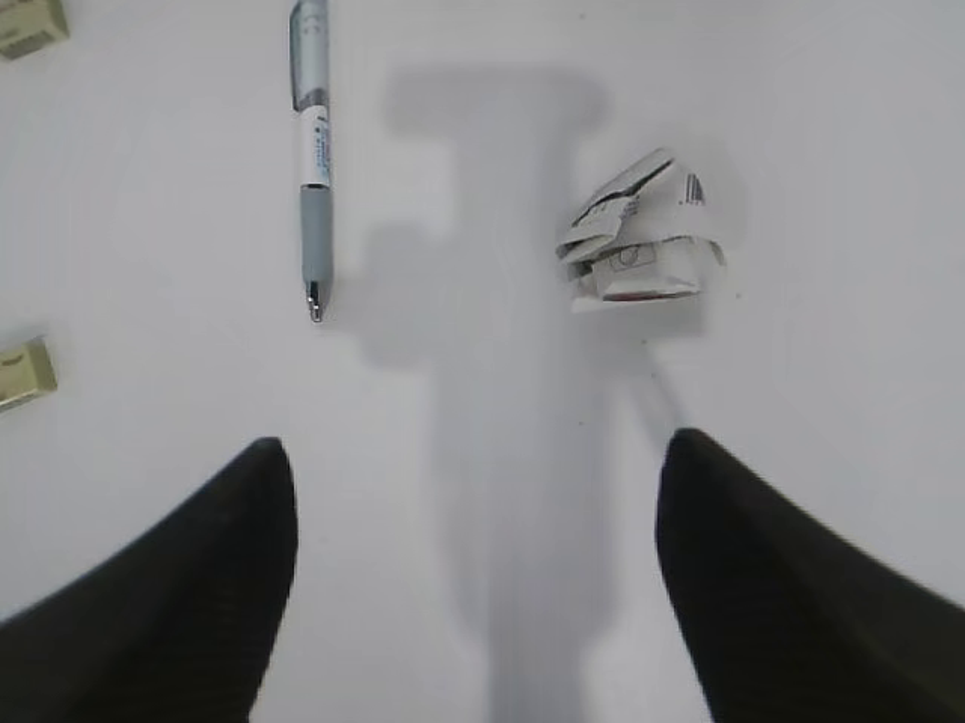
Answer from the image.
Q: Verify: width of the waste paper > 3 inches? Return a boolean.
A: false
Q: what depth is the blue pen at
Tell me briefly.
A: Approximately 11.5 inches.
Q: Find the distance between the waste paper at x=641, y=241 and the blue pen at x=311, y=149. Answer in a sentence.
A: I get 5.2 inches.
